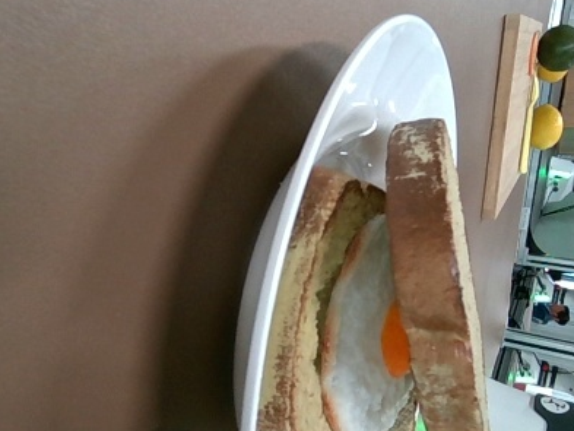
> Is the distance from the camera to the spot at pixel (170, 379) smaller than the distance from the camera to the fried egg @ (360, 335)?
Yes.
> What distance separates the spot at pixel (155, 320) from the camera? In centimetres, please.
14.0 cm.
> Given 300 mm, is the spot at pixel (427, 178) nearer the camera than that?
Yes.
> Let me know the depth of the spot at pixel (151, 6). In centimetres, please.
12.6 cm.
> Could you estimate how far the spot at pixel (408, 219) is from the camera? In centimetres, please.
16.5 cm.
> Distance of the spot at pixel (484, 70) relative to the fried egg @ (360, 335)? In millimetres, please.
447 mm.
